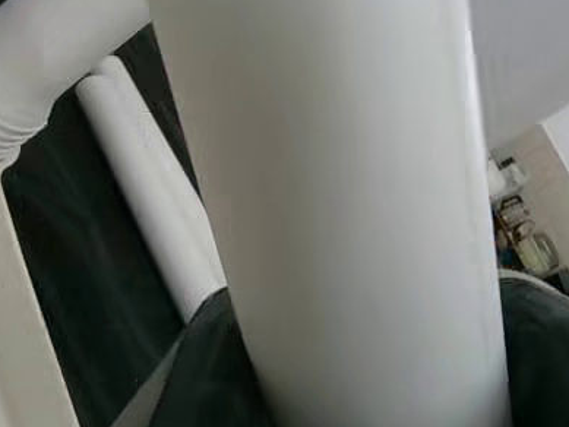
| depth reading for point [528, 294] | 3.0 inches. |
| point [182, 414] depth (from camera) | 2.4 inches. |
| range to point [168, 394] | 2.6 inches. |
| point [386, 332] camera range | 2.4 inches. |
| range to point [563, 391] | 2.4 inches. |
| distance point [386, 332] to point [563, 391] | 0.8 inches. |
| viewer distance to point [536, 389] | 2.5 inches. |
| viewer distance to point [205, 348] | 2.8 inches. |
